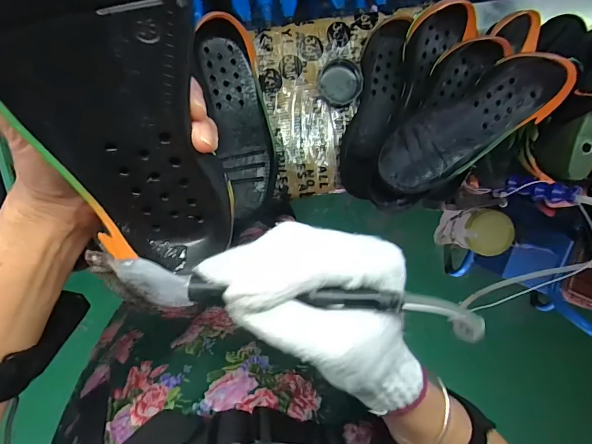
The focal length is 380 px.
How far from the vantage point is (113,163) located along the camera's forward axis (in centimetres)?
21.5

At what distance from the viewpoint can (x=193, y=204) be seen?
248mm

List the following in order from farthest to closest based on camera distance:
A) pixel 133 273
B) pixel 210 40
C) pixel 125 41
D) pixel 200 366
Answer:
pixel 210 40
pixel 200 366
pixel 133 273
pixel 125 41

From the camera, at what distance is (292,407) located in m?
0.32

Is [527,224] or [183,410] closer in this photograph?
[183,410]

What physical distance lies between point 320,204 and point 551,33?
869mm

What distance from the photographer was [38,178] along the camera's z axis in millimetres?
210

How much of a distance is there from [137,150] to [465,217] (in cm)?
56.4

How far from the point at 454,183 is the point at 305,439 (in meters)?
0.37

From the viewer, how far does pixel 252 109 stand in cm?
48.6

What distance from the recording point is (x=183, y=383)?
1.086 ft

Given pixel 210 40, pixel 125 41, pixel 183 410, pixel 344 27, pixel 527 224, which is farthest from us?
pixel 527 224

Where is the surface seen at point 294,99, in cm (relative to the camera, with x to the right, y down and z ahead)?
(-0.2, -17.7, 54.3)

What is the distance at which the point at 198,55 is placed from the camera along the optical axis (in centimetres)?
45.7

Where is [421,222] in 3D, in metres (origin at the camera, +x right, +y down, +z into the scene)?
(0.433, 0.001, 1.287)

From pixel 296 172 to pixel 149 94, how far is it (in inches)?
14.44

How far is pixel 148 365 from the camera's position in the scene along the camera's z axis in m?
0.36

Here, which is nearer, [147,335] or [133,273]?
[133,273]

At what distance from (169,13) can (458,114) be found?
0.37m

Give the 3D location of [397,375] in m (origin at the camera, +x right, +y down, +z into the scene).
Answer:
(0.062, 0.094, 0.230)

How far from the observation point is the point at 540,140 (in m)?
0.49

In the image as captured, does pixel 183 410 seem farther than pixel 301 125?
No

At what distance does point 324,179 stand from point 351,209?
738 mm
